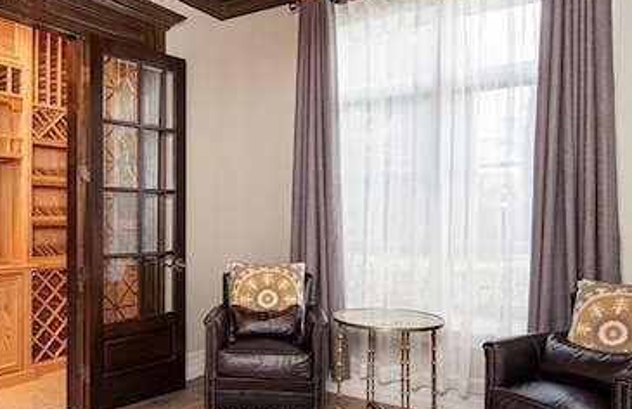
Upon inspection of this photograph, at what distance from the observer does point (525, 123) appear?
11.7 feet

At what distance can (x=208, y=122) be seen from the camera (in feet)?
15.2

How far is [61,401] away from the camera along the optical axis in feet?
12.7

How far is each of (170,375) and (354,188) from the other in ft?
6.16

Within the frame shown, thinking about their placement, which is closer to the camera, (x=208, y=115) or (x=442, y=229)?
(x=442, y=229)

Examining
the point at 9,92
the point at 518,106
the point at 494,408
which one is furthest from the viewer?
the point at 9,92

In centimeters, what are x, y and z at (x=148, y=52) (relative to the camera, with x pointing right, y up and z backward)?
(-119, 107, -394)

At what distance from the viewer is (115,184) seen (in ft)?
12.5

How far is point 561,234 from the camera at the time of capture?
134 inches

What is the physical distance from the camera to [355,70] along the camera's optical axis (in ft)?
13.6

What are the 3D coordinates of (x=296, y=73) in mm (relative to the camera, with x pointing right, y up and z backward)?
(-152, 986, -4319)

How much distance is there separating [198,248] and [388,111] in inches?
71.9

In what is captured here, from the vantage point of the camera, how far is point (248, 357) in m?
3.35

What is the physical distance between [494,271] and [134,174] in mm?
2436

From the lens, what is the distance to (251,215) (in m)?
4.73

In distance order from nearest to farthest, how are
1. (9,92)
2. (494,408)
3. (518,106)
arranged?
1. (494,408)
2. (518,106)
3. (9,92)

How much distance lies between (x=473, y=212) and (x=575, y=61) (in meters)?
1.03

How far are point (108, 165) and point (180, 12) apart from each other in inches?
56.7

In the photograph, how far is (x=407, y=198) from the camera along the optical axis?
3.96 m

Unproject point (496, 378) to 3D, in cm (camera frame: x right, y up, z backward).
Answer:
(83, -81, -290)

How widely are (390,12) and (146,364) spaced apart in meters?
2.95

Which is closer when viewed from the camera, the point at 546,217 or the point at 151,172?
the point at 546,217

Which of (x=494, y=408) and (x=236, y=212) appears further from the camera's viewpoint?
(x=236, y=212)
